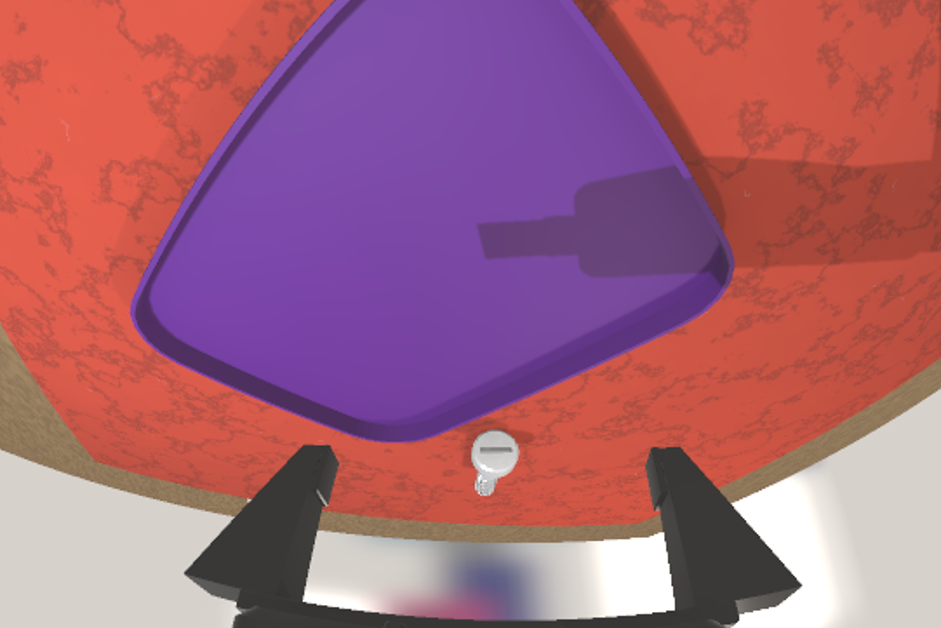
Q1. Along the approach direction, how far must the gripper still advance to reach the tray at (433, 207)? In meters, please.
A1. 0.100 m in the pointing direction.

Q2. Given the gripper's current pointing direction, how far ahead of the fingertips is the bolt at (493, 458)? In meters, please.
A2. 0.138 m more.

Q3. Left of the end effector or right of it, where's the tray at (433, 207)?
A3. Left, I think.

Q4. Give the lateral move that would center the gripper on the surface at (705, 37). In meters, please.
A4. 0.077 m to the right, roughly.

Q5. Along the direction of approach, how far does the surface at (705, 37) lie ahead of the tips? In meters, please.
A5. That'd be 0.094 m.

